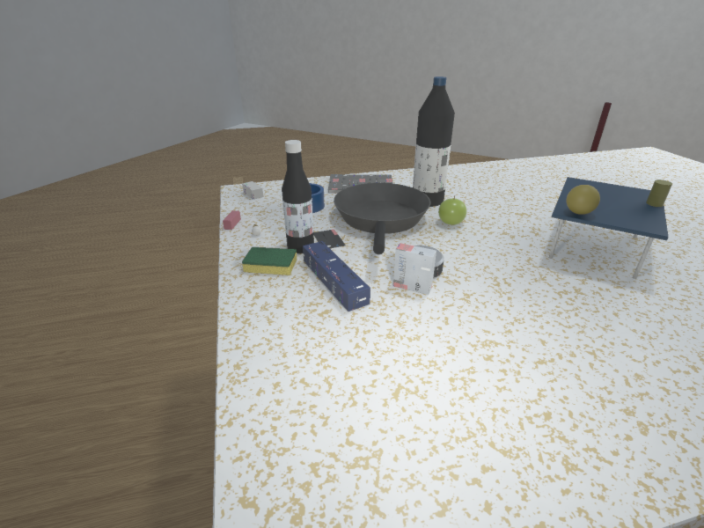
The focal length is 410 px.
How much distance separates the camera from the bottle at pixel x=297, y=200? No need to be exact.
About 32 inches from the camera.
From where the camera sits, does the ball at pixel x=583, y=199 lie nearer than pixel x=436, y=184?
Yes.
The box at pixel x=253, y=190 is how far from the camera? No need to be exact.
About 44 inches.
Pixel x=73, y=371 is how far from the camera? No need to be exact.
I'd say 66 inches.
